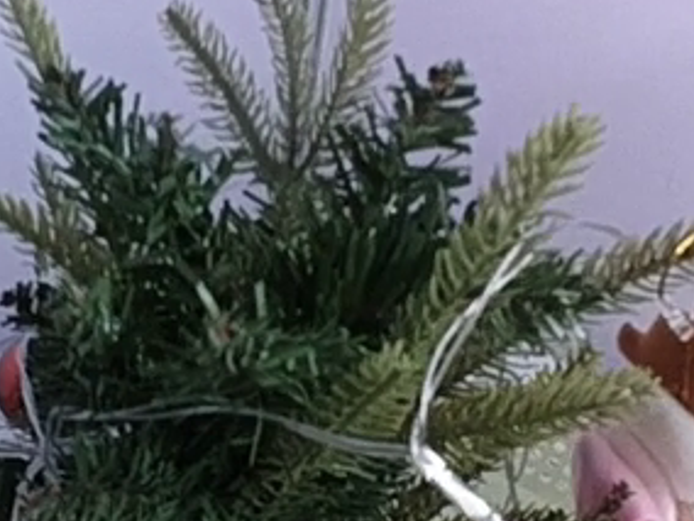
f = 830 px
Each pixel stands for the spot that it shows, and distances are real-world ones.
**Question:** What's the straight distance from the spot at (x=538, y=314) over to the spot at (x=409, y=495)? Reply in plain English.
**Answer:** Straight line: 12.6 centimetres.

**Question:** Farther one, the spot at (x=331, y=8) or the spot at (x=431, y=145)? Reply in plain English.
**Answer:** The farther one is the spot at (x=331, y=8).

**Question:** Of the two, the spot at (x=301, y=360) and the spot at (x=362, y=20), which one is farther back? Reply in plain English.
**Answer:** The spot at (x=362, y=20) is the farther one.

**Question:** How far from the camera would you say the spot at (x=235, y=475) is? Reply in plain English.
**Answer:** 19.4 centimetres, roughly.

